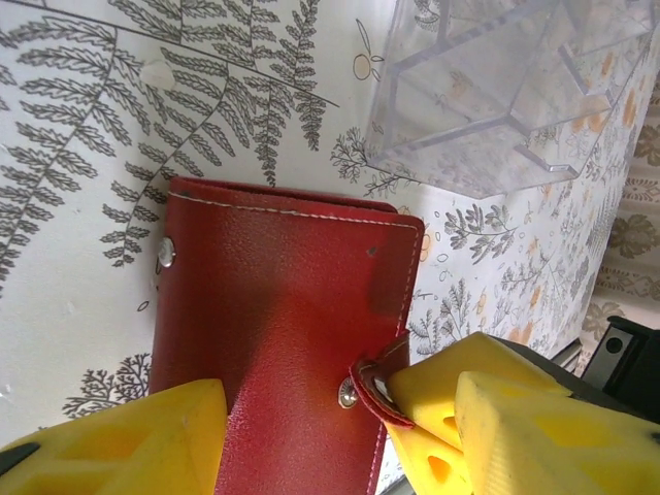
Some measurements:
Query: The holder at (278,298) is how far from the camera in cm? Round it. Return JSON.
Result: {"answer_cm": 10}
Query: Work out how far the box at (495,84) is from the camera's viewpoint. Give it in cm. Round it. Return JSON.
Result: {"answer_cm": 20}
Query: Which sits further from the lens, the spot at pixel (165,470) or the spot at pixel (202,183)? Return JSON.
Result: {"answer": "spot at pixel (202,183)"}
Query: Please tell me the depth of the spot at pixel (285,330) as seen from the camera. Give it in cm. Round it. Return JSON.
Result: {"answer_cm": 10}
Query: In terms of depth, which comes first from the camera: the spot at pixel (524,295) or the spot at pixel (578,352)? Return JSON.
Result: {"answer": "spot at pixel (524,295)"}
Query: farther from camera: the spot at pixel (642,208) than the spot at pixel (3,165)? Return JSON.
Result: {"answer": true}
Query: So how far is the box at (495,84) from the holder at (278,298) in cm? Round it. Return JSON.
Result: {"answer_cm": 17}
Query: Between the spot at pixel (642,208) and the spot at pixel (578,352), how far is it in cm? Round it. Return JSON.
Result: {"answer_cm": 24}
